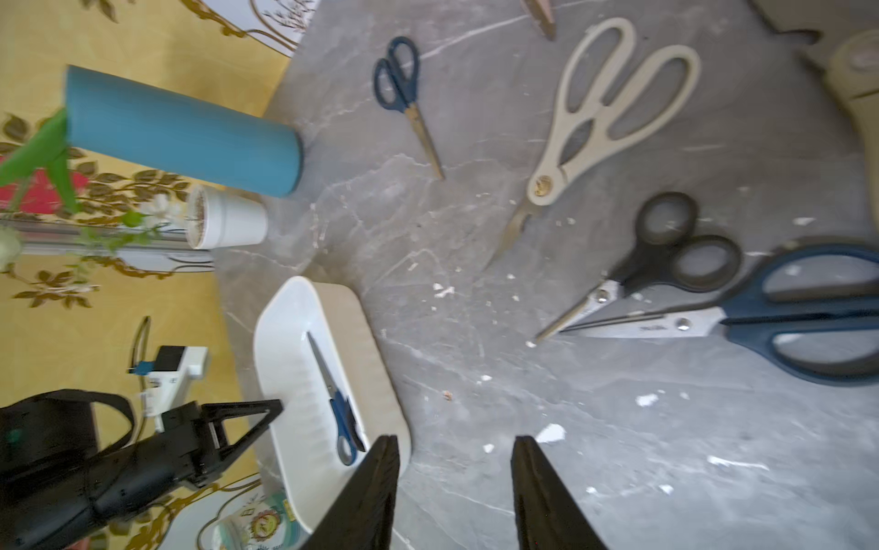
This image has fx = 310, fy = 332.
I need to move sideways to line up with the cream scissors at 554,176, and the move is 8.1 cm to the right.
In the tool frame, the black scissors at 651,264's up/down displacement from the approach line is 0.2 cm up.
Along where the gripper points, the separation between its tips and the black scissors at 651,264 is 12.7 cm.
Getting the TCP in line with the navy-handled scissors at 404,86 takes 5.0 cm to the left and 10.9 cm up.
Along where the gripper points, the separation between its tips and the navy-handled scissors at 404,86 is 31.4 cm.
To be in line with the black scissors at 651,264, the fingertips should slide 13.4 cm to the right.
